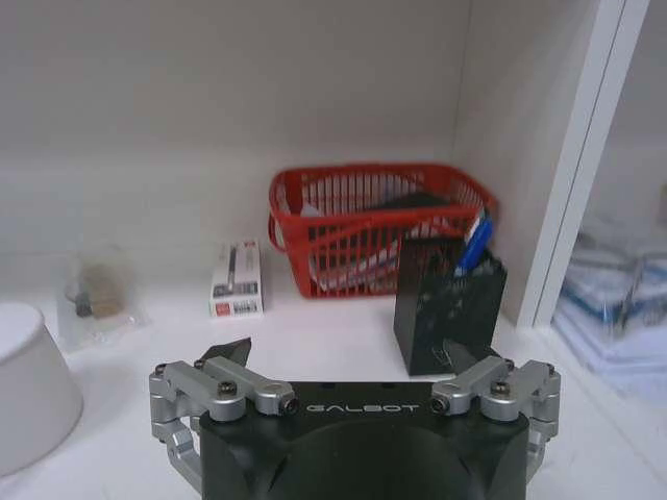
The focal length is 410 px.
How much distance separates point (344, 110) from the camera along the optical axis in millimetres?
539

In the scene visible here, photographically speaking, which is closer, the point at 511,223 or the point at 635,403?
the point at 635,403

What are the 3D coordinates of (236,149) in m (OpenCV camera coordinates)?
(-0.124, -0.140, 0.550)

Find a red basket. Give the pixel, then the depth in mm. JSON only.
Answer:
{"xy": [375, 225], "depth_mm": 417}

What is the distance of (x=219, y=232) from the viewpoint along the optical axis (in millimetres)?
606

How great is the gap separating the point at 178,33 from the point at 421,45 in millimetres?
296

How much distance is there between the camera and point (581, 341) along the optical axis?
397mm

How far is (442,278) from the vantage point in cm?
32.2

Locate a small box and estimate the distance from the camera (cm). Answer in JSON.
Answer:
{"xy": [237, 278], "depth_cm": 48.2}

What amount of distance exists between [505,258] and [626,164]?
0.34m

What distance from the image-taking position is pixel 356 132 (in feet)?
1.82

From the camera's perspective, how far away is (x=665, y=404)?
341 millimetres

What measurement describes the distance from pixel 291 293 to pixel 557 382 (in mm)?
361

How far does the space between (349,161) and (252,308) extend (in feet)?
0.82

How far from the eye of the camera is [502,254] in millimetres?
448

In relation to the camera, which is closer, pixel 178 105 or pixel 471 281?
pixel 471 281

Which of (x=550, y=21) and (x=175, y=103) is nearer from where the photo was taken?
(x=550, y=21)

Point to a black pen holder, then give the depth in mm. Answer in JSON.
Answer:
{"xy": [447, 313], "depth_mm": 337}

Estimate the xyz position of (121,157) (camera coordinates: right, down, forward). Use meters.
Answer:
(-0.277, -0.128, 0.543)

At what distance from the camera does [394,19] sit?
1.615ft
